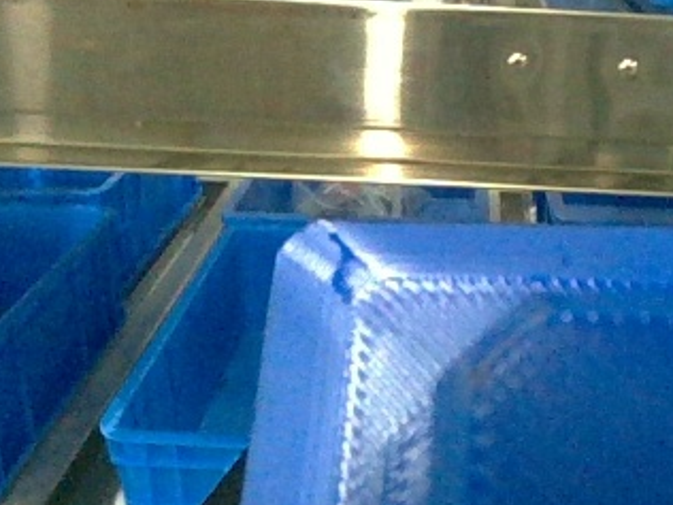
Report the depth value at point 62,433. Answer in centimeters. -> It's roughly 98.9 cm from the lens.
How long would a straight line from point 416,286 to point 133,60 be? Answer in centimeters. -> It comes to 41.2 cm.
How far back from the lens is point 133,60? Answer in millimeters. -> I'd say 457 mm.
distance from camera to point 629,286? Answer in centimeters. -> It's roughly 6.9 cm from the lens.
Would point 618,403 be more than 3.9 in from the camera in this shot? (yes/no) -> No
